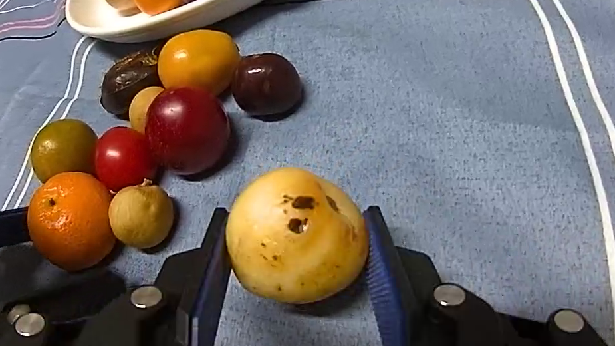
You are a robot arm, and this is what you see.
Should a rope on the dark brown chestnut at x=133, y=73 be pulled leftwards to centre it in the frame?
no

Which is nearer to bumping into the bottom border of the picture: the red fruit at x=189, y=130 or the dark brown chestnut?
the red fruit

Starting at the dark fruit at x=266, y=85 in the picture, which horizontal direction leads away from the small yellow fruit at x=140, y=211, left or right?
right

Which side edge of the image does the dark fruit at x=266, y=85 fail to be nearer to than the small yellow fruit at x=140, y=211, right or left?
left

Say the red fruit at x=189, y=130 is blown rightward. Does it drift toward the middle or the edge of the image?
the middle

